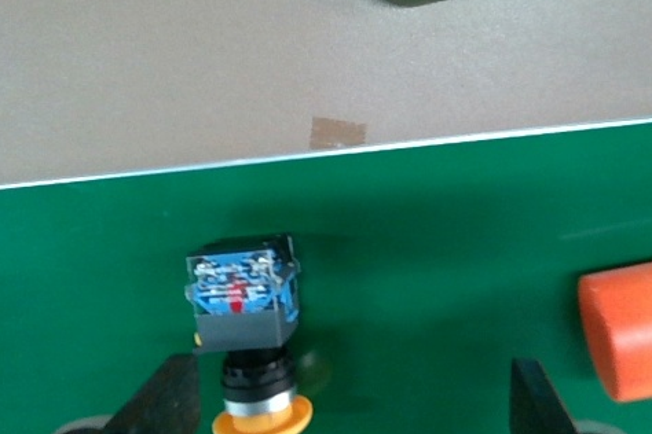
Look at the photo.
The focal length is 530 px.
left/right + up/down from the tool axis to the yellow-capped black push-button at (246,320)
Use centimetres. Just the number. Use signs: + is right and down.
-4.0, -0.8
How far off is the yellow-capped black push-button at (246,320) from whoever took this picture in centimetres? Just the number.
18.5
